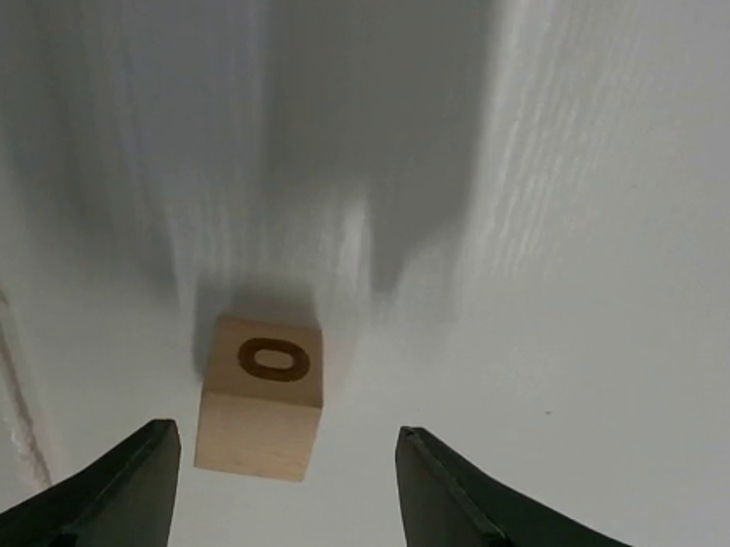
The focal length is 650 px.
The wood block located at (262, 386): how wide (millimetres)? It measures about 28 mm.
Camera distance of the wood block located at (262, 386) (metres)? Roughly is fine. About 0.16 m from the camera.
